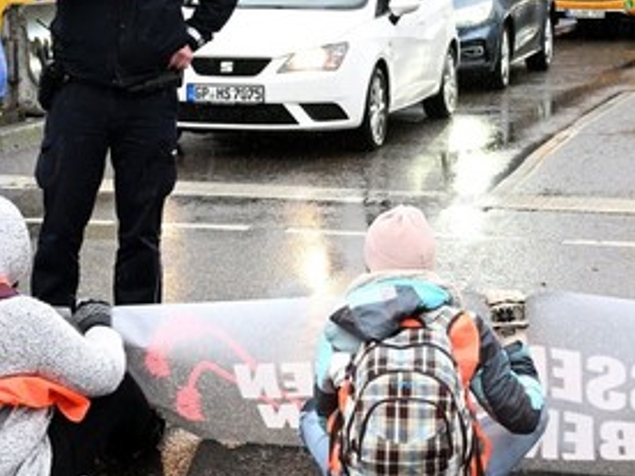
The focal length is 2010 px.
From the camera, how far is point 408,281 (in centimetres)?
570

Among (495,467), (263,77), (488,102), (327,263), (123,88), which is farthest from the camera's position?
(488,102)

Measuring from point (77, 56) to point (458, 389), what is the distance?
285 centimetres

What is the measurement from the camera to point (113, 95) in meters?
7.90

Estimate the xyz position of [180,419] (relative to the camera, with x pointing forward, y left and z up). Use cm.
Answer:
(689, 47, -62)

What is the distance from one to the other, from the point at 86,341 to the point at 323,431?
2.57ft

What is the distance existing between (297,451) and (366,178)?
22.6ft

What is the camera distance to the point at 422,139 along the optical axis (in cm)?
1582

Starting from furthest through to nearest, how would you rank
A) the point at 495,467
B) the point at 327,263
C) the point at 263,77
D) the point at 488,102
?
the point at 488,102 → the point at 263,77 → the point at 327,263 → the point at 495,467

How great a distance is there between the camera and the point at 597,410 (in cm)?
655

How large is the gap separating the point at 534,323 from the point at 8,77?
412 inches

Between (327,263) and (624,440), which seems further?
(327,263)

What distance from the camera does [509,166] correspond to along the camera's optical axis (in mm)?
14154

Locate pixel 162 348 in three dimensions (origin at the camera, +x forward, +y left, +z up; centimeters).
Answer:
(679, 53, -37)

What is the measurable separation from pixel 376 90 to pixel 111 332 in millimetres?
8824

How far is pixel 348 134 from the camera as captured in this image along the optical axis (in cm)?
1562

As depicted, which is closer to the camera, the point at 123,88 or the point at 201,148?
the point at 123,88

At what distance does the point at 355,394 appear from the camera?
563cm

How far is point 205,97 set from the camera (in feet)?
47.6

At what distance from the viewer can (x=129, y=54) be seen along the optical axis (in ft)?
25.6

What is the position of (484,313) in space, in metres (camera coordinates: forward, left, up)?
(6.51, -0.54, -0.25)

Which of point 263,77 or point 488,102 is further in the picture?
point 488,102

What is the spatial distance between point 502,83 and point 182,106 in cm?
593
